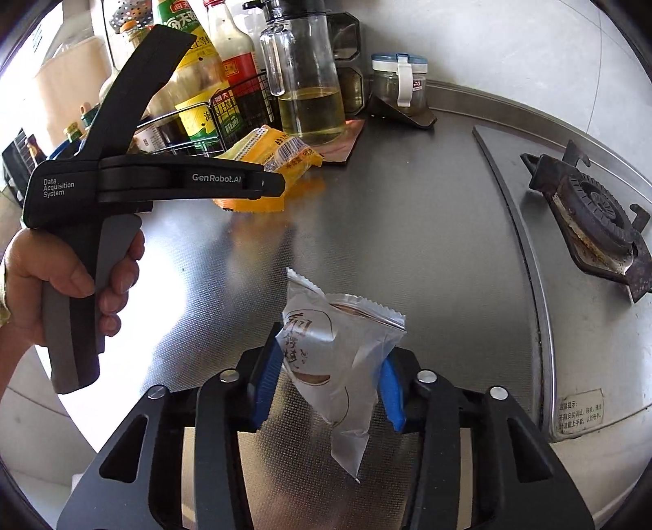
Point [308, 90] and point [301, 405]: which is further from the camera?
point [308, 90]
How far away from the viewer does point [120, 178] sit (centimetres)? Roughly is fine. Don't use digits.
seven centimetres
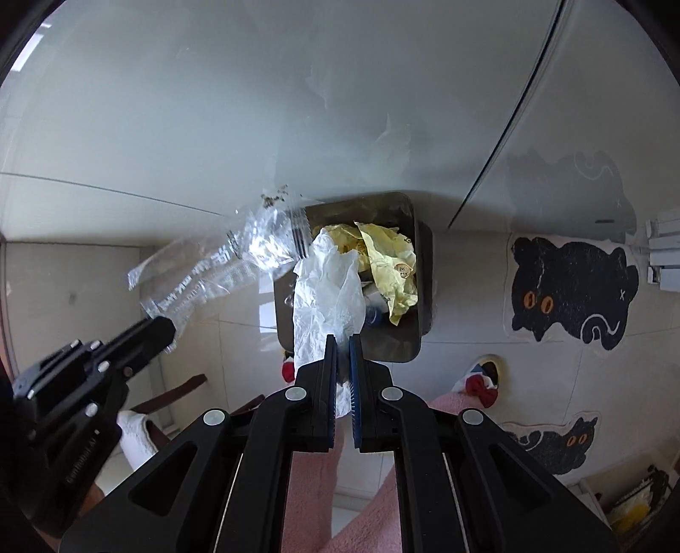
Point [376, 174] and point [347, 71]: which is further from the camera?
point [376, 174]
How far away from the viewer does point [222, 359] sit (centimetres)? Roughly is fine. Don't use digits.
eighty-five centimetres
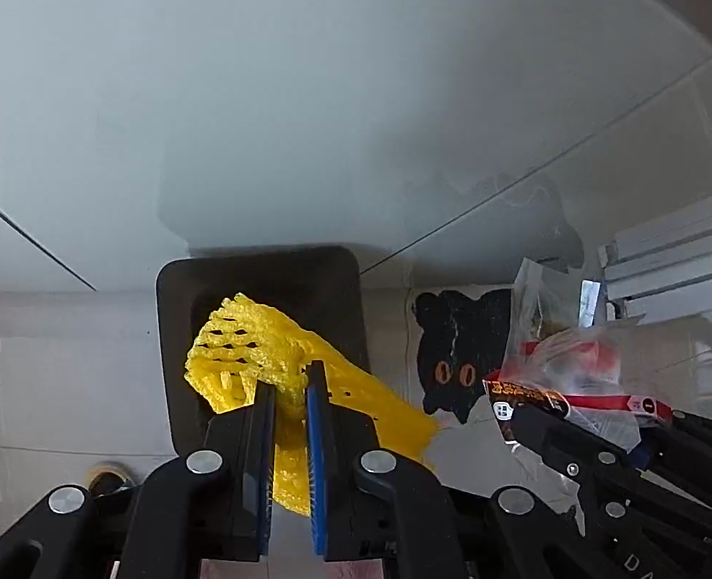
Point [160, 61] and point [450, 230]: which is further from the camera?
point [450, 230]
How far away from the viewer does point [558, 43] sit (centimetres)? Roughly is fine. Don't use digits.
fifteen centimetres
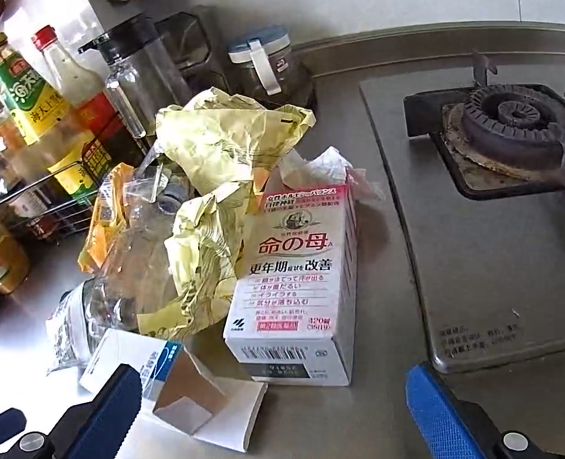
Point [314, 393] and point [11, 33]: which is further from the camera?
point [11, 33]
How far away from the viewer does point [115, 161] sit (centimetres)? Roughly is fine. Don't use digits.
forty centimetres
